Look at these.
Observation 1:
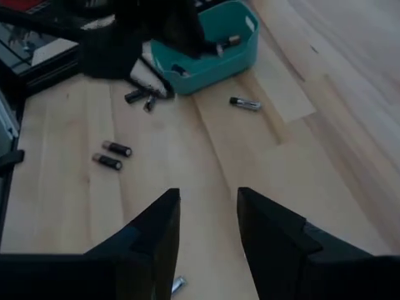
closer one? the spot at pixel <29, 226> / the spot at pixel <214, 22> spot at pixel <29, 226>
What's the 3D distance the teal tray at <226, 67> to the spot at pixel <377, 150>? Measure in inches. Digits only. 8
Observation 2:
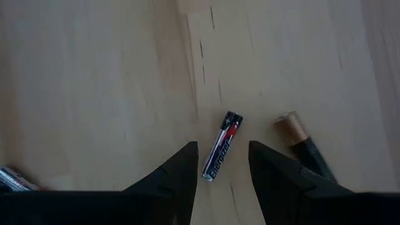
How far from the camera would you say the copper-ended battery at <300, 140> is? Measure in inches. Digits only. 5
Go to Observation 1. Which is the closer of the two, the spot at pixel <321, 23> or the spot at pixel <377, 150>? spot at pixel <377, 150>
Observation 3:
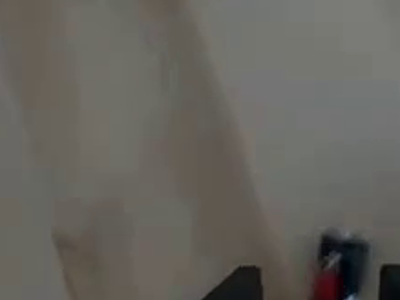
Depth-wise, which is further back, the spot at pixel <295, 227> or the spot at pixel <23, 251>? spot at pixel <23, 251>
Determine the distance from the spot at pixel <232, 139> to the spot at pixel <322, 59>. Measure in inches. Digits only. 1
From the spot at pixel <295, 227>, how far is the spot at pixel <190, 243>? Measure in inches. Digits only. 1
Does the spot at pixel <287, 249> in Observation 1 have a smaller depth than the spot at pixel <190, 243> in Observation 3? yep
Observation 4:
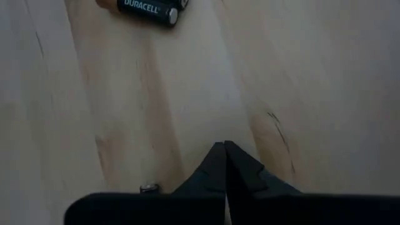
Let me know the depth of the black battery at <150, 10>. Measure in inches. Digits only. 4
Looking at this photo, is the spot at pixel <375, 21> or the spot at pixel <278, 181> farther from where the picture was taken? spot at pixel <375, 21>
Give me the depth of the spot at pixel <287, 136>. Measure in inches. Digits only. 4
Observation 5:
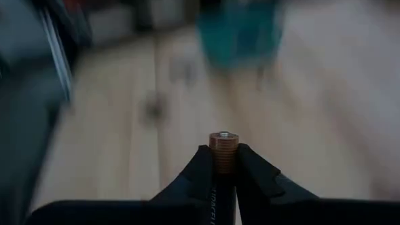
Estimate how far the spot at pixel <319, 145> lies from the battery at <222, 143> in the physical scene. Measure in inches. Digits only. 10
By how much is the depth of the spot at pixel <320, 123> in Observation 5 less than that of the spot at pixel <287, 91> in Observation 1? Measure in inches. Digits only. 2
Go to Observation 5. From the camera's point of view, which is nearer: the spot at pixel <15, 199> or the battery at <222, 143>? battery at <222, 143>
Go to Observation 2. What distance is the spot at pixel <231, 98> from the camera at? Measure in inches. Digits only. 5
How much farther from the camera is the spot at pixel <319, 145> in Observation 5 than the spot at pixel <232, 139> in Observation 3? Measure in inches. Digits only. 6
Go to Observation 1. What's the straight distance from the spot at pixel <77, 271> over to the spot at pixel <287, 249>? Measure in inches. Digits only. 2
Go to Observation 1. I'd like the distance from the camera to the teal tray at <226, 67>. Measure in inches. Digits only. 15
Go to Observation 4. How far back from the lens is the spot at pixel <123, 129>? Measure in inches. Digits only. 4
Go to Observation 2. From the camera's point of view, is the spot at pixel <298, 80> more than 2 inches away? yep
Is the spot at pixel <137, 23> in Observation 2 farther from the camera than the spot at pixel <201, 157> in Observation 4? yep
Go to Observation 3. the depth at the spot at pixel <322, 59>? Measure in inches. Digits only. 5
